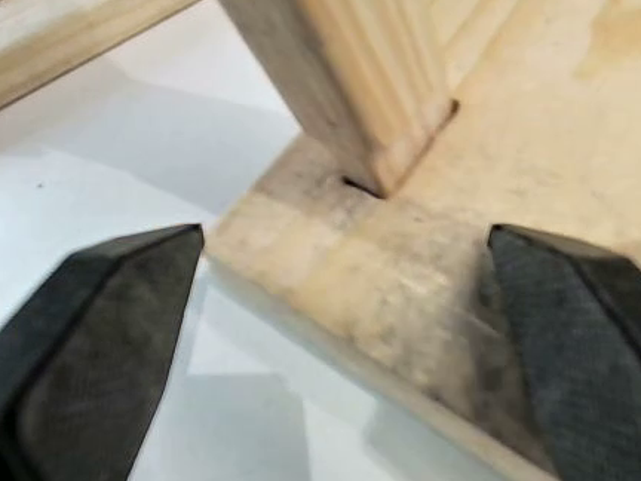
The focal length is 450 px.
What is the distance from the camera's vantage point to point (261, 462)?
113 mm

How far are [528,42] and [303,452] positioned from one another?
12.6 cm

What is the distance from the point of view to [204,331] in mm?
130

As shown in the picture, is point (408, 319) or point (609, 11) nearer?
point (408, 319)

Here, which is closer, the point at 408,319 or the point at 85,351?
the point at 85,351

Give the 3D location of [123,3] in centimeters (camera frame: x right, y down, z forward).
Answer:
(-8.8, -10.6, 20.0)

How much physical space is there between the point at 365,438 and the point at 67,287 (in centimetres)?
7.8

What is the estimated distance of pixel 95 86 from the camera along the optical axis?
0.641ft

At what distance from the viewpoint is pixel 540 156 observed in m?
0.106

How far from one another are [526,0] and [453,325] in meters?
0.107

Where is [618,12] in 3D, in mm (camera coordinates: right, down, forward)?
(87, -67, 128)

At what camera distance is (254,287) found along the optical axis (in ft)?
0.350

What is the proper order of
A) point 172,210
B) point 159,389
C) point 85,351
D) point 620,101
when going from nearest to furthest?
1. point 85,351
2. point 159,389
3. point 620,101
4. point 172,210

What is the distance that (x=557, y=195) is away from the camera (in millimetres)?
101

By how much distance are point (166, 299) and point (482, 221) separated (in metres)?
0.069

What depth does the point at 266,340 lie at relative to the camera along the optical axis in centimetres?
12.7

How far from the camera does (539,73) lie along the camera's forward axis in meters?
0.118

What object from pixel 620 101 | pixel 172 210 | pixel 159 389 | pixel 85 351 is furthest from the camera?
pixel 172 210

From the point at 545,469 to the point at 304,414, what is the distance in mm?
57

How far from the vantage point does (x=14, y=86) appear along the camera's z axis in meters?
0.195

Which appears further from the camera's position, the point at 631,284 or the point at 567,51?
the point at 567,51

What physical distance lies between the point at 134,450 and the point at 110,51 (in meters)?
0.192

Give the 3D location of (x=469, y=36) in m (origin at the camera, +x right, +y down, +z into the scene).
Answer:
(0.044, -0.061, 0.131)
